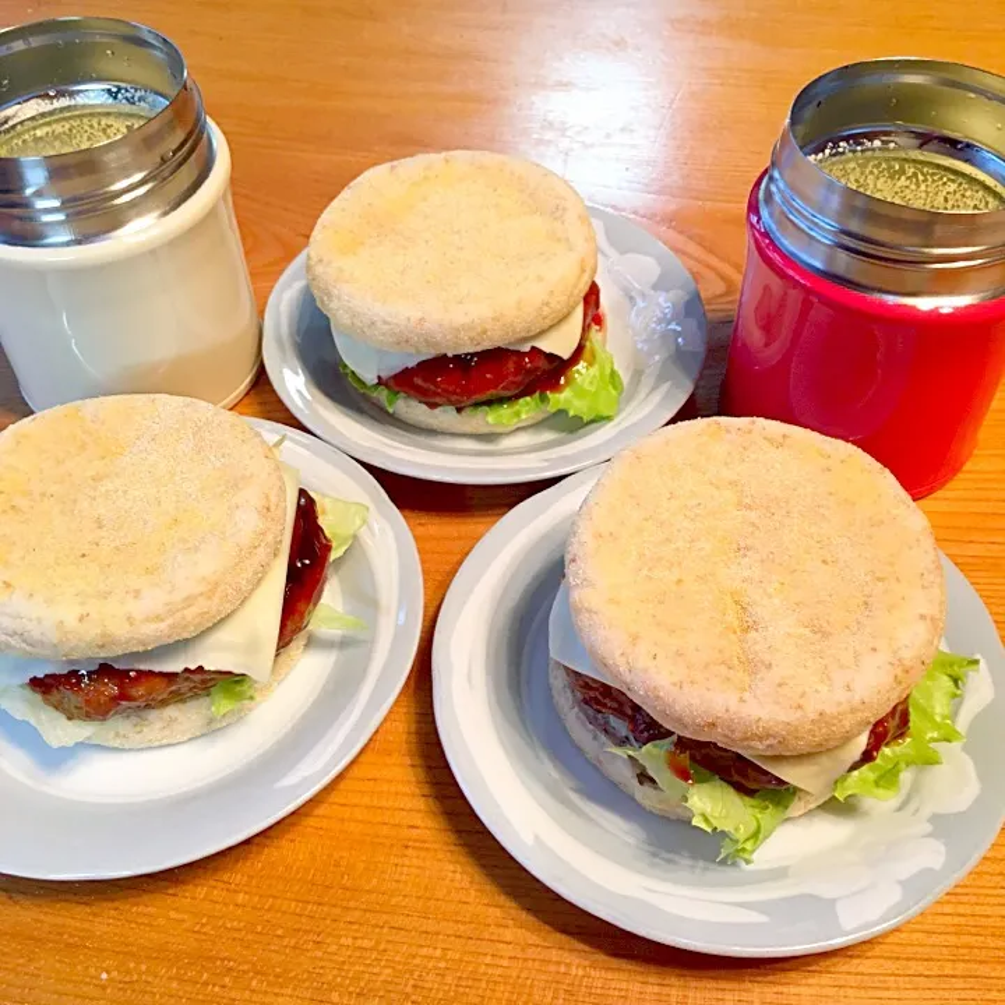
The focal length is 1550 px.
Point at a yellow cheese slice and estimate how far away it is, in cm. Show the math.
Location: (780, 767)
Opposite edges: (549, 630), (836, 778)
Span in pixels = √((836 - 549)² + (778 - 630)²) = 323 px
Actual span ≈ 8.6 cm
Depth = focal length · actual span / span in pixels = 1550 · 8.6 / 323 = 41.3 cm
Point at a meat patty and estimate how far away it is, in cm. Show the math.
Location: (705, 751)
Opposite edges: (585, 715), (875, 757)
Span in pixels = √((875 - 585)² + (757 - 715)²) = 293 px
Actual span ≈ 8.0 cm
Depth = focal length · actual span / span in pixels = 1550 · 8.0 / 293 = 42.3 cm
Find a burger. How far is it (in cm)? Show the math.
Location: (750, 628)
Opposite edges: (649, 440), (846, 796)
Span in pixels = √((846 - 649)² + (796 - 440)²) = 407 px
Actual span ≈ 11.0 cm
Depth = focal length · actual span / span in pixels = 1550 · 11.0 / 407 = 41.9 cm
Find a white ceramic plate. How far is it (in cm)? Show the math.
Location: (543, 447)
Opposite edges: (288, 405), (702, 342)
Span in pixels = √((702 - 288)² + (405 - 342)²) = 419 px
Actual span ≈ 14.5 cm
Depth = focal length · actual span / span in pixels = 1550 · 14.5 / 419 = 53.6 cm
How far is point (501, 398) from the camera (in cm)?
51.8
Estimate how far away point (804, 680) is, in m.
0.400
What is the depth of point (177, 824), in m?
0.424
